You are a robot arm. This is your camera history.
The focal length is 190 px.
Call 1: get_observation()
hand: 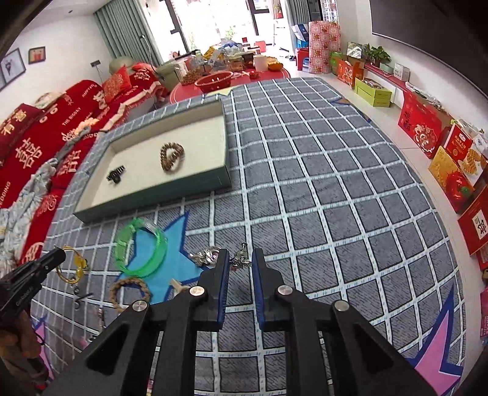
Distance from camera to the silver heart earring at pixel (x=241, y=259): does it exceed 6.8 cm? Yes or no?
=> yes
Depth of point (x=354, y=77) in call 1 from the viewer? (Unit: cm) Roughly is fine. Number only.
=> 138
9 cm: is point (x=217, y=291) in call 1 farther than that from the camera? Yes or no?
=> no
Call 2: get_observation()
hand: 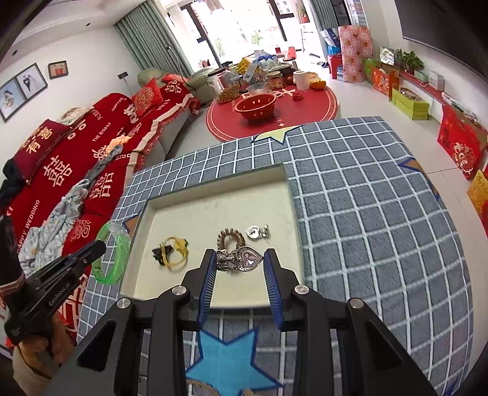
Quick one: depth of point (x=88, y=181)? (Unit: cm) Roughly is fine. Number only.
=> 98
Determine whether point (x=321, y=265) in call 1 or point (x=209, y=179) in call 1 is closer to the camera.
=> point (x=321, y=265) in call 1
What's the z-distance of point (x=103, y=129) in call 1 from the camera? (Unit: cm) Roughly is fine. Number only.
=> 100
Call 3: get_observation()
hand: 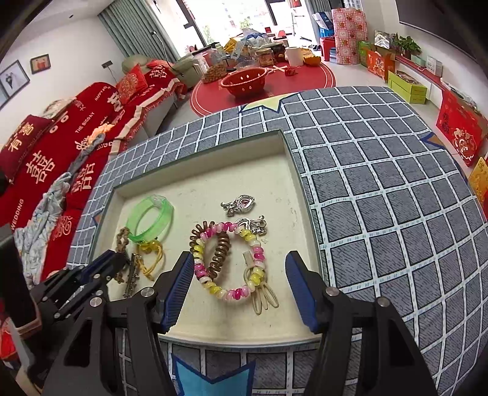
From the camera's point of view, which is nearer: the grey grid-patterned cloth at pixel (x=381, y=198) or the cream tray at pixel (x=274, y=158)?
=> grey grid-patterned cloth
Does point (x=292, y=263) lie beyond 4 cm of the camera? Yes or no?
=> yes
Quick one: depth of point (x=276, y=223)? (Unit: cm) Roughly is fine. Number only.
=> 18
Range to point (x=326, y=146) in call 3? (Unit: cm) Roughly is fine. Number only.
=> 21
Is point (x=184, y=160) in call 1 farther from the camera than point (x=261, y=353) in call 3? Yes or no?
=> yes
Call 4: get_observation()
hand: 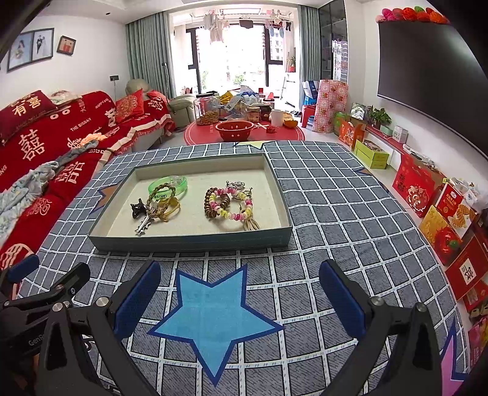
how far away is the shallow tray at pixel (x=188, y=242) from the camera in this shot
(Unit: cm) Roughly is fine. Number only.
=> 22
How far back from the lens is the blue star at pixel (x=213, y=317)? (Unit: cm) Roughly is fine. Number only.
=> 17
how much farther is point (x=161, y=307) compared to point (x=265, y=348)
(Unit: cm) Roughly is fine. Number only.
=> 3
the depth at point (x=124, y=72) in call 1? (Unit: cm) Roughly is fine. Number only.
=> 144
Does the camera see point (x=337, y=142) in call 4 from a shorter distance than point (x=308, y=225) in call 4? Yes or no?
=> no
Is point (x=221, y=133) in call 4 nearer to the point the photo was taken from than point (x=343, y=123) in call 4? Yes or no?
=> yes
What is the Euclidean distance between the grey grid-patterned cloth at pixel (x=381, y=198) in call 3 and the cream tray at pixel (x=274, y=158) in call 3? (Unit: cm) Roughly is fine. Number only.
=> 14
